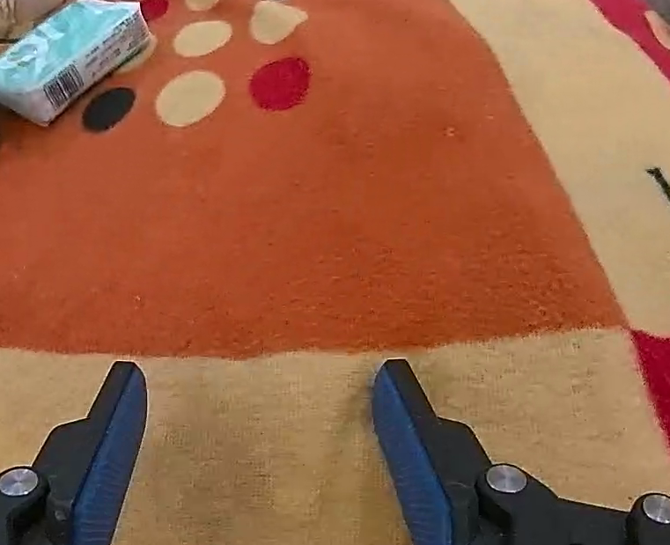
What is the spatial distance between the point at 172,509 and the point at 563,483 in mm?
86

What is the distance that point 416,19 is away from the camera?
0.23 m

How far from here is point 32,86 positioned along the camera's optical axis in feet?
0.66

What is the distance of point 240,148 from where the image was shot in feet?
0.61

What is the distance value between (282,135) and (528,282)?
0.10 m

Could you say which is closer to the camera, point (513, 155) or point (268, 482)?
point (268, 482)

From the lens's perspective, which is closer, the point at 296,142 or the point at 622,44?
the point at 296,142

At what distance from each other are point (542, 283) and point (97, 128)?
0.18 meters

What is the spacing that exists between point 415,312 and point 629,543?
0.08 metres

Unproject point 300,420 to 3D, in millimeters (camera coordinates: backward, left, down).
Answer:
(-123, 7, 34)

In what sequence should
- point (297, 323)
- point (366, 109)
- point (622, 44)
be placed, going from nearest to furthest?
point (297, 323) < point (366, 109) < point (622, 44)

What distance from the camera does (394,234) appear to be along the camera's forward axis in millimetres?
153

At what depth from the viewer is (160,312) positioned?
0.15 meters

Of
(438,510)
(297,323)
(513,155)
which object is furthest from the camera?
(513,155)

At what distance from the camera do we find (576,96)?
0.18m

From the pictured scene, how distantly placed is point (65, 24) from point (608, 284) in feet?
0.87

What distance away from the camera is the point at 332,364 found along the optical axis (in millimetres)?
131

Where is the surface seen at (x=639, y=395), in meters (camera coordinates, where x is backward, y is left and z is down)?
(-0.113, -0.074, 0.030)

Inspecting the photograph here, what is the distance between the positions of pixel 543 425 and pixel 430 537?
0.151 feet

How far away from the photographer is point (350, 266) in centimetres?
14.8

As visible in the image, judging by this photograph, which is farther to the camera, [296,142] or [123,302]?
[296,142]

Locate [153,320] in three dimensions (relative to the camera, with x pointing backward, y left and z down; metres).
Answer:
(-0.146, 0.050, 0.014)

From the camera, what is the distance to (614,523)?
76 mm
